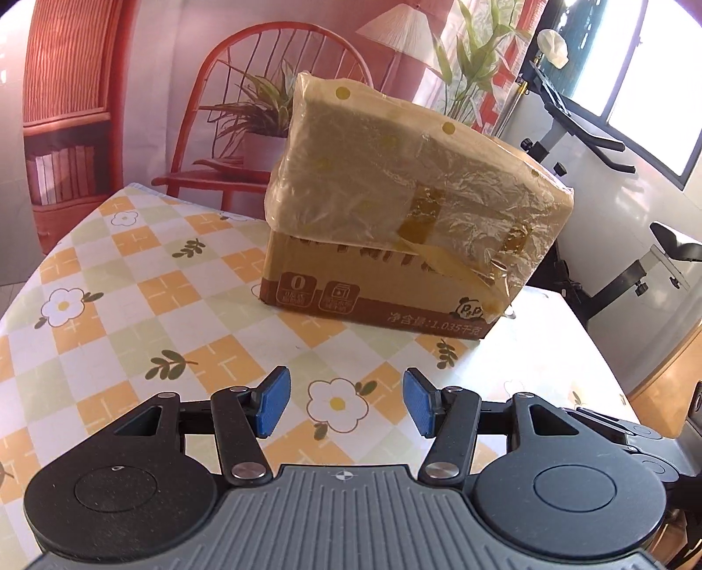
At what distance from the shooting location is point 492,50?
2.192 feet

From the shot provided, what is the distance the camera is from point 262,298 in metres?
0.333

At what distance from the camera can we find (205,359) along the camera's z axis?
0.890 feet

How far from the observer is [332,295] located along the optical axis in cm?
33.4

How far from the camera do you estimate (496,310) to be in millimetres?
372

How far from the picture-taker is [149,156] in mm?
499

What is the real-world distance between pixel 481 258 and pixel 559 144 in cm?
135.5

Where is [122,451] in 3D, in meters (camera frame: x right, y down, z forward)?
(-0.052, 0.036, 0.057)

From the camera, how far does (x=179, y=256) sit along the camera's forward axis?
35.8 cm

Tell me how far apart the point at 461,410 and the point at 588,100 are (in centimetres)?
181.4

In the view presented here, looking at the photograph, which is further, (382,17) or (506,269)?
(382,17)

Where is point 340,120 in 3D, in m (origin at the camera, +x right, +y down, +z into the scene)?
(-0.003, -0.131, 0.221)

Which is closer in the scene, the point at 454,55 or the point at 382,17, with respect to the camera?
the point at 382,17

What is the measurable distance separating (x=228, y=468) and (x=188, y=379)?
0.222 m

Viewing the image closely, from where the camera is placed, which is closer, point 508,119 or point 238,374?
point 238,374

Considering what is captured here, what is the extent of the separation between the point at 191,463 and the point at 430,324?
1.130 ft

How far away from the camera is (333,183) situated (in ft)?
0.833

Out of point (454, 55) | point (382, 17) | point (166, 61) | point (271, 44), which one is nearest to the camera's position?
point (166, 61)

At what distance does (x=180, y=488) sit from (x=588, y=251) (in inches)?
59.29

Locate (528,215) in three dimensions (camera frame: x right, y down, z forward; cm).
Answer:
(18.2, -7.9, 28.2)

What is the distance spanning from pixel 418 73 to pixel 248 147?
0.445 meters

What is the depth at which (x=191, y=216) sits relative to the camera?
42.8cm

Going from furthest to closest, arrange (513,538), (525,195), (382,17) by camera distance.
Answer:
(382,17)
(525,195)
(513,538)
